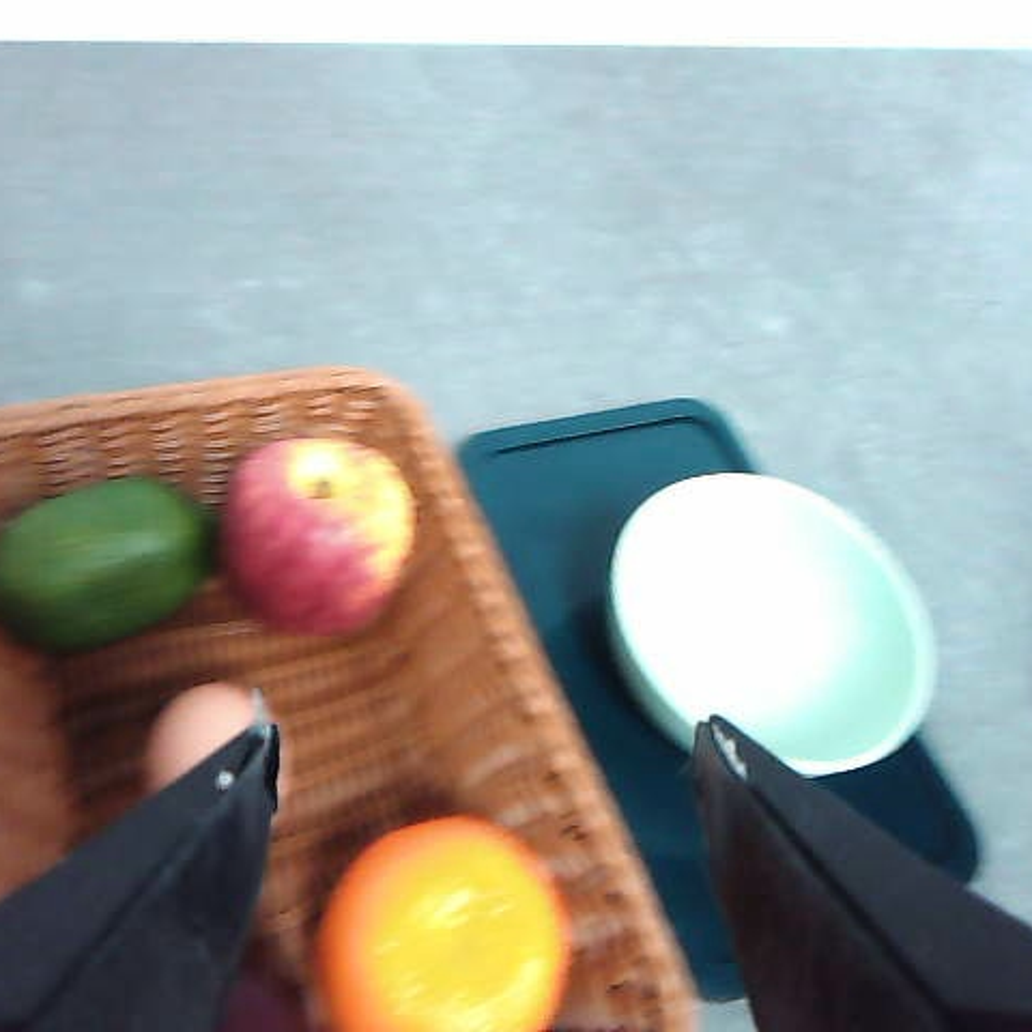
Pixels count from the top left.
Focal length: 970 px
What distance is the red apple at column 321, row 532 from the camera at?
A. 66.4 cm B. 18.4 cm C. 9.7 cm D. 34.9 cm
D
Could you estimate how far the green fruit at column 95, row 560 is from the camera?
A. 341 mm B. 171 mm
A
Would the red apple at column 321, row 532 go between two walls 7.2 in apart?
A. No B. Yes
B
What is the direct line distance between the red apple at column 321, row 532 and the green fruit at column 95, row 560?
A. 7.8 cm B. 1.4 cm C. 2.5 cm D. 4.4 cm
A
